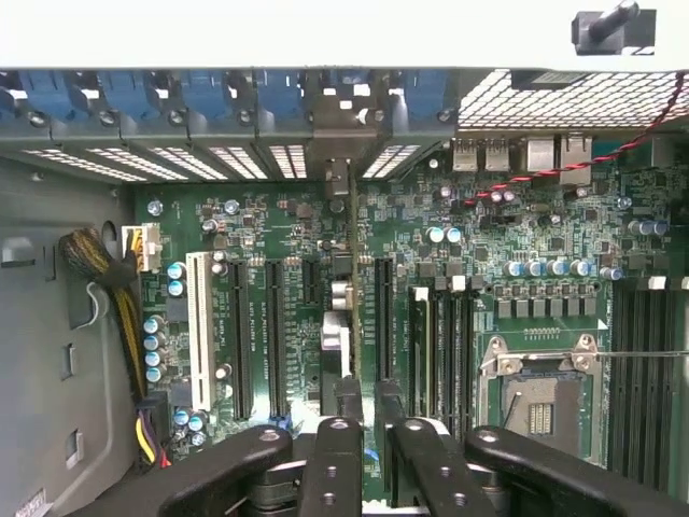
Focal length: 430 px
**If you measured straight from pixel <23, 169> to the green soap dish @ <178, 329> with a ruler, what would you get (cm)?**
Not found.

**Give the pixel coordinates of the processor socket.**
<539, 393>

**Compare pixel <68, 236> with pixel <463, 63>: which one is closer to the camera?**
pixel <463, 63>

